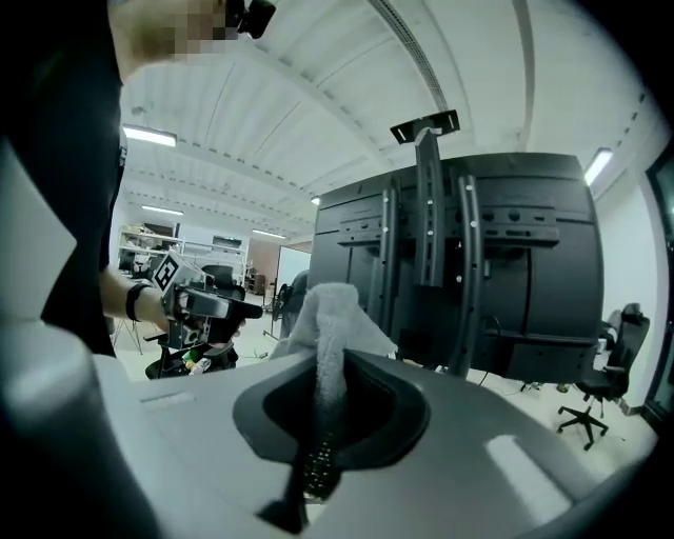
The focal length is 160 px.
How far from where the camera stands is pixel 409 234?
1.406 ft

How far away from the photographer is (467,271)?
29.1 cm

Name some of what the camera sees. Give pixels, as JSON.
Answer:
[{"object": "cloth", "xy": [329, 315]}]

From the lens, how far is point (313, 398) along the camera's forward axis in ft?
0.273

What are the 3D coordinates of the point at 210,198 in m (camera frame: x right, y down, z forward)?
(-3.011, -1.672, 2.955)

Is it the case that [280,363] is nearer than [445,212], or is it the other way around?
[280,363]

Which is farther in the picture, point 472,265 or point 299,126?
point 299,126

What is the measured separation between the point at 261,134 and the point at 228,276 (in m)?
1.841

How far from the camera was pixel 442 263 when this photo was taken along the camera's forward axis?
35.8 centimetres

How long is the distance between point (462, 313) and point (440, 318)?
0.112 meters

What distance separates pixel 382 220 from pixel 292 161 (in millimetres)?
2427

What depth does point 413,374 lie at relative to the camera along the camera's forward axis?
0.062 metres

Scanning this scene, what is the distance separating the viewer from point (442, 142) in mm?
1351

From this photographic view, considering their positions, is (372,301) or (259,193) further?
(259,193)

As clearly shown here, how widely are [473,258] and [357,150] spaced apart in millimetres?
2095

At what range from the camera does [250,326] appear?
307.8cm

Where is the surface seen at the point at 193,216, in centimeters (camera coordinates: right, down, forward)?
(-430.4, -158.1, 361.8)

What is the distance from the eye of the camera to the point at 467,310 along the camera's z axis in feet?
0.911
